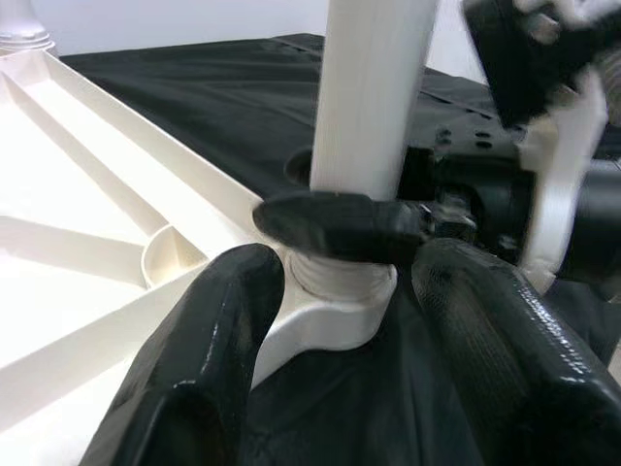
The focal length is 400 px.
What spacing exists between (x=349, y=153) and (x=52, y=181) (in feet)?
0.702

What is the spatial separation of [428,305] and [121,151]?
249mm

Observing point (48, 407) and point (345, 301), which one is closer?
point (48, 407)

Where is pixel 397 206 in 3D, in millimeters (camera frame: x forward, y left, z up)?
(137, -29, 9)

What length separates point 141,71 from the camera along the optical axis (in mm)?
474

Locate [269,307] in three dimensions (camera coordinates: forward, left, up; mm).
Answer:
(90, 10, -17)

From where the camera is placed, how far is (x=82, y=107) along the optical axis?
333 mm

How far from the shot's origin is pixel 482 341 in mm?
67

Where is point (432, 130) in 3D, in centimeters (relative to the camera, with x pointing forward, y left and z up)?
(15.9, -4.8, 4.1)

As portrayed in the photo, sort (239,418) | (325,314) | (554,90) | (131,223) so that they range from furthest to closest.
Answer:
(131,223), (325,314), (554,90), (239,418)

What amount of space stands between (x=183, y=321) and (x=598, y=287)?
0.128 meters

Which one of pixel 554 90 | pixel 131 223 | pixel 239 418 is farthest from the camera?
pixel 131 223

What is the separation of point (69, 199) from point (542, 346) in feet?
0.852

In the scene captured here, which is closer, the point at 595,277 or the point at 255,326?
the point at 255,326

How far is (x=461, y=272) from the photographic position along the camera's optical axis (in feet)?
0.241

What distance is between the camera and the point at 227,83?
0.481m

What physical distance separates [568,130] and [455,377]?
0.081 meters

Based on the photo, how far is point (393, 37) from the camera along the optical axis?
0.122 m

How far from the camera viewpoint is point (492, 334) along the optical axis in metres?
0.065

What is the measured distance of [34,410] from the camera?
123 millimetres

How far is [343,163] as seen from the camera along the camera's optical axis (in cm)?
14.4

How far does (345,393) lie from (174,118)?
0.307 m

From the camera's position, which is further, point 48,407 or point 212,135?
point 212,135
